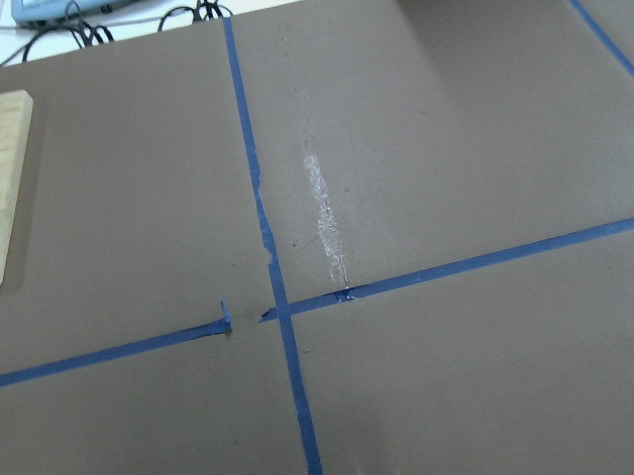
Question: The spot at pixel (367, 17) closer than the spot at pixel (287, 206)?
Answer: No

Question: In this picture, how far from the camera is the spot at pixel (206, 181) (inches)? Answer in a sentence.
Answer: The range from the camera to the spot at pixel (206, 181) is 17.8 inches.

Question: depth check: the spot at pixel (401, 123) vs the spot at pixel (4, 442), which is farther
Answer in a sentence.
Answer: Seen from the camera, of the spot at pixel (401, 123) and the spot at pixel (4, 442) the further one is the spot at pixel (401, 123).

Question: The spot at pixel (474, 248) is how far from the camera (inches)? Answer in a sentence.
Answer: The spot at pixel (474, 248) is at a depth of 15.4 inches.

